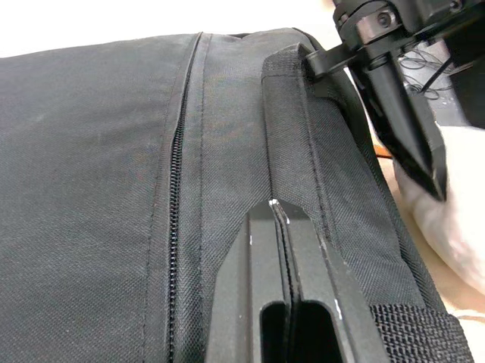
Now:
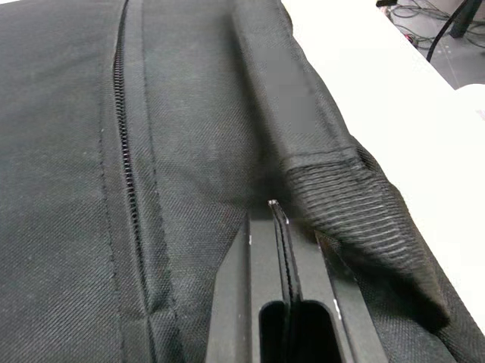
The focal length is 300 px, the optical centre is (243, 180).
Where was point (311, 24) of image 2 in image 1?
hidden
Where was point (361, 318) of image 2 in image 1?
on the gripper
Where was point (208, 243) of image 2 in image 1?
hidden
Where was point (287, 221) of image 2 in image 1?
on the gripper
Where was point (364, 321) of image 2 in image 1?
on the gripper
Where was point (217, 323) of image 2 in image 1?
on the gripper
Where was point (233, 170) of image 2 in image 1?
hidden
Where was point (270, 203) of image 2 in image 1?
on the gripper
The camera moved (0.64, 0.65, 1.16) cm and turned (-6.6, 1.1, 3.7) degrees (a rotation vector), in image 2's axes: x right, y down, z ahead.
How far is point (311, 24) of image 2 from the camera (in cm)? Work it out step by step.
Match in image 1: hidden, so can't triangulate
Estimated depth ≈ 21.8 cm
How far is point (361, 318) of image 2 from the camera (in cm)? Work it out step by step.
Match in image 1: it moves with the camera, so can't triangulate
Estimated depth ≈ 5.8 cm
